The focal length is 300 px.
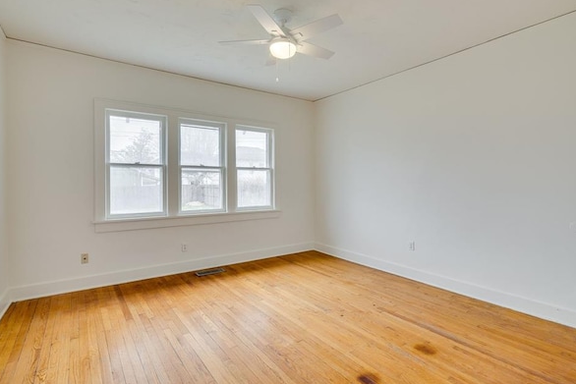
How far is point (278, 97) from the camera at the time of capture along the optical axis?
201 inches

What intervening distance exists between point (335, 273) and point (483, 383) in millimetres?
2326

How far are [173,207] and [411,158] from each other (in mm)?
3291

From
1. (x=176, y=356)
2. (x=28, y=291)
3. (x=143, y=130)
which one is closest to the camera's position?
(x=176, y=356)

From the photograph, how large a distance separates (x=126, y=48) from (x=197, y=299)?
289 cm

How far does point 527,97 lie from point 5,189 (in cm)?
532

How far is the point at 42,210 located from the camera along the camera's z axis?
10.7 feet

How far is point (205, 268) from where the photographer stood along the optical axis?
4332mm

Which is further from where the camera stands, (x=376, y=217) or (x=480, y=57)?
(x=376, y=217)

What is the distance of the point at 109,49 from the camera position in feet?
10.8

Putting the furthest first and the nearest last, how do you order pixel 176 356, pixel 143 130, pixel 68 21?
pixel 143 130
pixel 68 21
pixel 176 356

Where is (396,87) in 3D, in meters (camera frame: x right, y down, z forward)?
(1.50, -1.44, 4.11)

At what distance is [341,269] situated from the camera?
14.4 feet

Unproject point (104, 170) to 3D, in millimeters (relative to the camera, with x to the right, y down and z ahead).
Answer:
(-2241, -266, 3596)

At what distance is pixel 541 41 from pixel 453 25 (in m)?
0.83

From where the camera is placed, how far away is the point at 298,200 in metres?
5.39

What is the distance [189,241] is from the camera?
4228 millimetres

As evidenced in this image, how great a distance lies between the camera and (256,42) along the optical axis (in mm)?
2481

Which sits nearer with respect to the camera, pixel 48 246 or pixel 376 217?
pixel 48 246

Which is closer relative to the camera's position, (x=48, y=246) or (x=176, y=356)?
(x=176, y=356)

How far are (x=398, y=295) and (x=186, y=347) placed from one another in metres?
2.33

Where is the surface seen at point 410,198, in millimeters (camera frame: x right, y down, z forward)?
(1630, 90, 3995)

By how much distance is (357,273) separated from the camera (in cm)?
420
